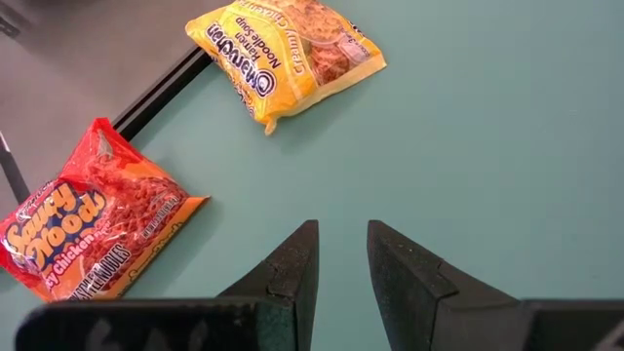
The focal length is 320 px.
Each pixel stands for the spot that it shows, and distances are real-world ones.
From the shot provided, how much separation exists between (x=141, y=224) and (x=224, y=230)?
6.2 centimetres

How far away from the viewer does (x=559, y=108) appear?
22.6cm

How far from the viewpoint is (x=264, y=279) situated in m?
0.066

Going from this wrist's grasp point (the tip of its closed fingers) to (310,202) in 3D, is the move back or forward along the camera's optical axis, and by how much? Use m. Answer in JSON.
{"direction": "forward", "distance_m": 0.140}

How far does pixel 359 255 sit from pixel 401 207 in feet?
0.153

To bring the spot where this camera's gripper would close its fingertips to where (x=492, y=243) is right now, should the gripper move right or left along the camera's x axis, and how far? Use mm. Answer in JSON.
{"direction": "right", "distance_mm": 107}

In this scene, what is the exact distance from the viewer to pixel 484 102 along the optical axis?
242mm

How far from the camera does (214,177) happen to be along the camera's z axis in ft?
0.916

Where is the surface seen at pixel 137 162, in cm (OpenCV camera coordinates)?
(-15.0, -1.4, 26.7)

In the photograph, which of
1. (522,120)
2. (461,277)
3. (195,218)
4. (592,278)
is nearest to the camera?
(461,277)

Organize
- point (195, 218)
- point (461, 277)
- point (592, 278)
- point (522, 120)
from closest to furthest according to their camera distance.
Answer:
point (461, 277)
point (592, 278)
point (522, 120)
point (195, 218)

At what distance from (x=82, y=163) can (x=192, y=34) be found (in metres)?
0.153

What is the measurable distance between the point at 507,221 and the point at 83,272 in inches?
12.01

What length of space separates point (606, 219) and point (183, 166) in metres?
0.321

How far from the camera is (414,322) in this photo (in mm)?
67

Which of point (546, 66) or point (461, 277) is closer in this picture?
point (461, 277)

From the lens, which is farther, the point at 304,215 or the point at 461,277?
the point at 304,215

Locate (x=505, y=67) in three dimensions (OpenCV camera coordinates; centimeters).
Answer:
(15.1, -8.8, 24.7)

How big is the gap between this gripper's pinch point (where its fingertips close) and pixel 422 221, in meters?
0.132

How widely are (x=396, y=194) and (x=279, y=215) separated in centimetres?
9.2

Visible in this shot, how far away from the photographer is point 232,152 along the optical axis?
0.284 m

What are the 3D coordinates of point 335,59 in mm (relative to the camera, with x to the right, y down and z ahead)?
(18, -100, 264)

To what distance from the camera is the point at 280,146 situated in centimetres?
27.4

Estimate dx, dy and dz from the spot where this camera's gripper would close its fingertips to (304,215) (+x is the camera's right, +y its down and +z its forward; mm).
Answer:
(-18, 10, 137)

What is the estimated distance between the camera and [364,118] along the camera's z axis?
26.3 centimetres

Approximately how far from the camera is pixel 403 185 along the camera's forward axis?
236mm

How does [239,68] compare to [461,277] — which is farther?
[239,68]
